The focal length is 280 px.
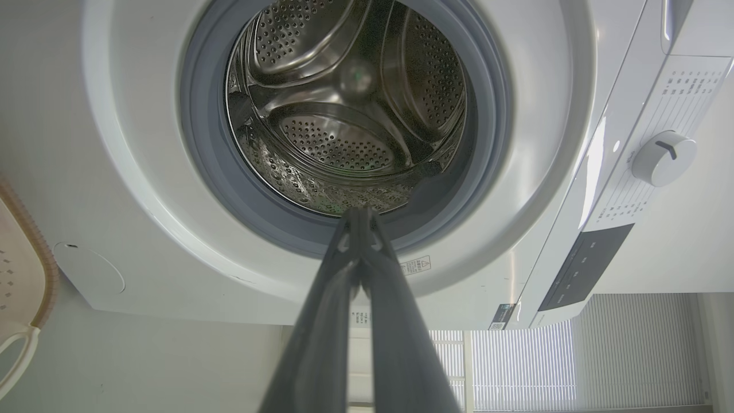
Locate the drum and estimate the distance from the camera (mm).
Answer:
(344,115), 670 mm

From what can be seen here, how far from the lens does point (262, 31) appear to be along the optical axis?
0.585m

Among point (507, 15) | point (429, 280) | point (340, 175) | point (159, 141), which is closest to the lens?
point (507, 15)

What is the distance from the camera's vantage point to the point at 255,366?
120.9 centimetres

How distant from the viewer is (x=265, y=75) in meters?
0.632

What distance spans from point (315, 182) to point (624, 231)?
23.10 inches

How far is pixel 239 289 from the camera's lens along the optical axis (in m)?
0.412

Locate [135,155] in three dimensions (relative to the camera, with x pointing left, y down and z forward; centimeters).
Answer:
(26.4, -5.2, 32.0)

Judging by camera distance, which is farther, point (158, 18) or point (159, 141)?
point (159, 141)

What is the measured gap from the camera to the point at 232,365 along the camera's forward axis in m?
1.016

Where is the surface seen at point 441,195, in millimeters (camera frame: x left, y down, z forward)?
(-97, -5, 358)

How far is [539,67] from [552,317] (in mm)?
378

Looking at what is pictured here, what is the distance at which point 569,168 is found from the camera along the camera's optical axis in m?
0.290

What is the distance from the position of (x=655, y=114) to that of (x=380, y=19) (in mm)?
478

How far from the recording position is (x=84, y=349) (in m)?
0.485

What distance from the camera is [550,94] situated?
268 mm

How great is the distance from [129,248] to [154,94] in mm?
224

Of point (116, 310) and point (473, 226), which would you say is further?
point (116, 310)
